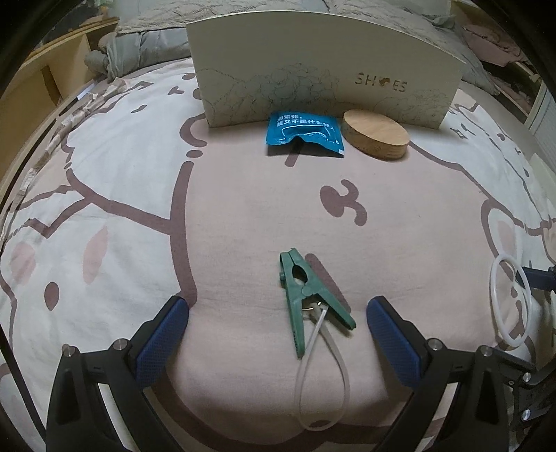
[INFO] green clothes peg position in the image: x=293, y=308
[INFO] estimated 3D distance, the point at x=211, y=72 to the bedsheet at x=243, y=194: 11.6 cm.
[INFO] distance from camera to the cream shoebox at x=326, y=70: 14.2 cm.
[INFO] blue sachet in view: YES.
